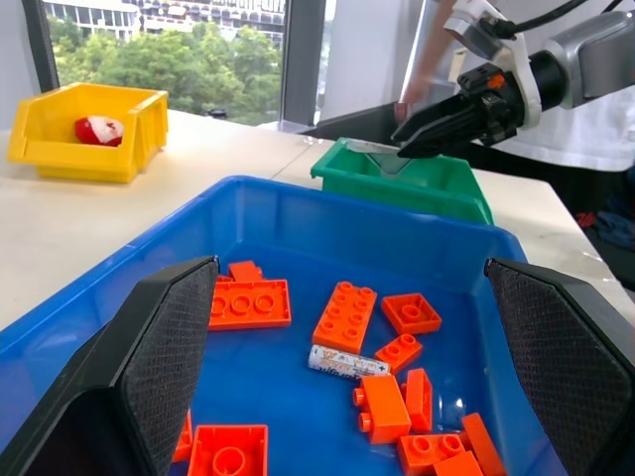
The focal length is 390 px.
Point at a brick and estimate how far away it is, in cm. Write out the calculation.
Location: (345, 315)
Edges: (324, 310), (368, 324)
Apparent size = √((368 - 324)² + (324 - 310)²) = 46 px
Physical size ≈ 3.0 cm
Distance = focal length × physical size / apparent size = 390 × 3.0 / 46 = 25.4 cm
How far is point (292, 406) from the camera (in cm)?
21.0
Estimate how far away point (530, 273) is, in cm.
8.3
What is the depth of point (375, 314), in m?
0.28
